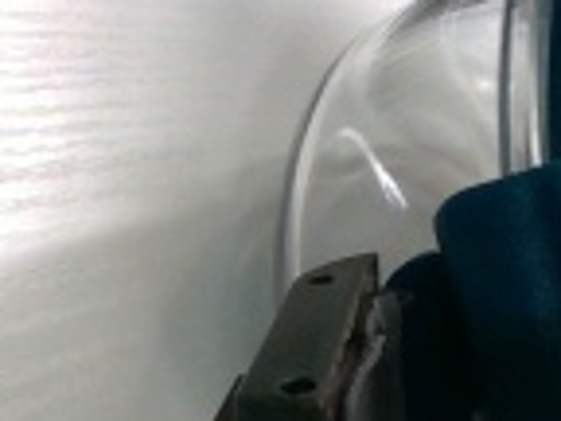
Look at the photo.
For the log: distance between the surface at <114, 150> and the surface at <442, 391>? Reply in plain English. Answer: roughly 31.6 centimetres
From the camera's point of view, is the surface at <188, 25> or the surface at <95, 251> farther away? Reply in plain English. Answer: The surface at <188, 25>, I'd say.
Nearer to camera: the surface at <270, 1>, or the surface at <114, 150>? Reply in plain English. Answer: The nearer one is the surface at <114, 150>.
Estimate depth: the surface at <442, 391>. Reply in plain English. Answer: I'd say 10.2 centimetres.
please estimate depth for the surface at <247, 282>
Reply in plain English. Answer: 41.6 centimetres or so.
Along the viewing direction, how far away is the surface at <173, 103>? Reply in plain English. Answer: Close to 43.7 centimetres.
